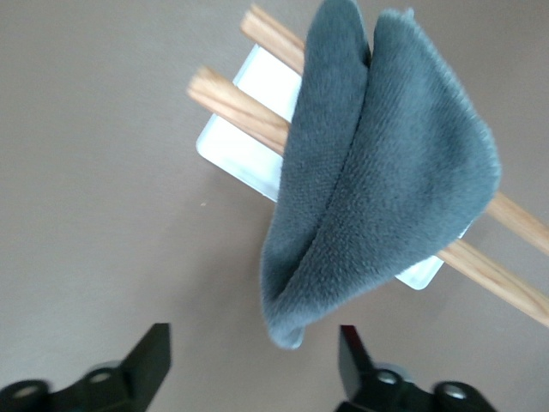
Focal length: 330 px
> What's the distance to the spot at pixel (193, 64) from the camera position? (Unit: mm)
The depth is 258mm.
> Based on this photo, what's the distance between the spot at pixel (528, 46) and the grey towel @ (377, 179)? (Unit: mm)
Straight line: 274mm.
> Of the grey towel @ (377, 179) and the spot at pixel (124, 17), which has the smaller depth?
the grey towel @ (377, 179)
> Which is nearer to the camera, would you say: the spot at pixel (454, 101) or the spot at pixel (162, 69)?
That would be the spot at pixel (454, 101).
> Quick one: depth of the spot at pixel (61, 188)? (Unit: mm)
Close to 266mm.
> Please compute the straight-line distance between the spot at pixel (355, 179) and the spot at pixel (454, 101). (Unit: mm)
Around 46mm, point to point.
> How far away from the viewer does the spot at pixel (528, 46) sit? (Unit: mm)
It's about 283mm away.
